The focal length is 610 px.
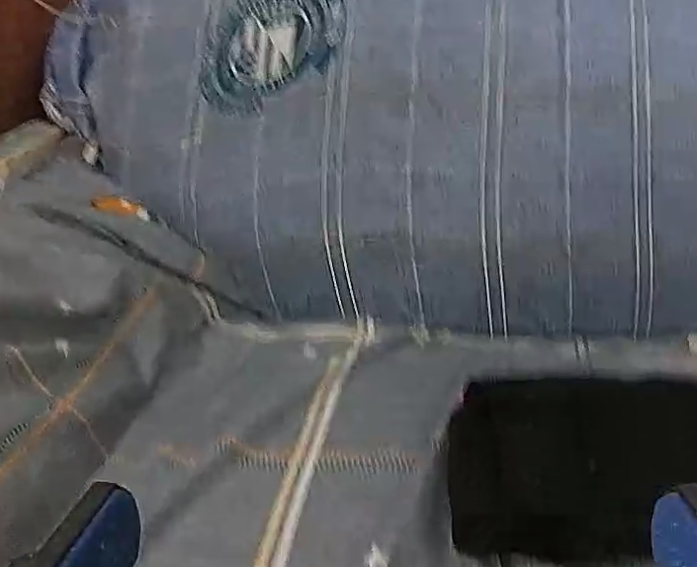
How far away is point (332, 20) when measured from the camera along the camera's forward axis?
59.8cm

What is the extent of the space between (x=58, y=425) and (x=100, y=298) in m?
0.121

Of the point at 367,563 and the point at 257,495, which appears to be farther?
the point at 257,495

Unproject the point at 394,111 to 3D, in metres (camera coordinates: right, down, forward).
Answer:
(0.045, -0.172, 0.592)

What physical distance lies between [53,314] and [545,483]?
0.365 meters

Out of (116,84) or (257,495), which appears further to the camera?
(116,84)

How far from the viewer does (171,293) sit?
545mm

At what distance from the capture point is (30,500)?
0.333 m

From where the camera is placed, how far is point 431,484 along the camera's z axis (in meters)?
0.372

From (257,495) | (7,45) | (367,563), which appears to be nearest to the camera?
(367,563)

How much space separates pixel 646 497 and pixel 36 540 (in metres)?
0.364

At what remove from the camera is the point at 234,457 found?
0.411m

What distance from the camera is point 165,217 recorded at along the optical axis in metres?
0.638

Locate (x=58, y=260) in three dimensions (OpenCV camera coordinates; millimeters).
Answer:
(-244, -21, 471)

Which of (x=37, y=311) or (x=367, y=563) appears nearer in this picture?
(x=367, y=563)

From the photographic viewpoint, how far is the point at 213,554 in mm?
329

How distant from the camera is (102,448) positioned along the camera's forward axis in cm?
41.2

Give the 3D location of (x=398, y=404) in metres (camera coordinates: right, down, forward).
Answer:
(0.039, 0.094, 0.469)

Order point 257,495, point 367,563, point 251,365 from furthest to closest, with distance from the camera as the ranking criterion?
point 251,365 > point 257,495 > point 367,563

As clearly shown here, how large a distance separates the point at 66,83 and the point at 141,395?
437 mm

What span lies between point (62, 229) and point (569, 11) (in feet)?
1.782

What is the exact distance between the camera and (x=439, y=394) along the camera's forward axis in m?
0.479

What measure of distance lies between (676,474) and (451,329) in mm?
326
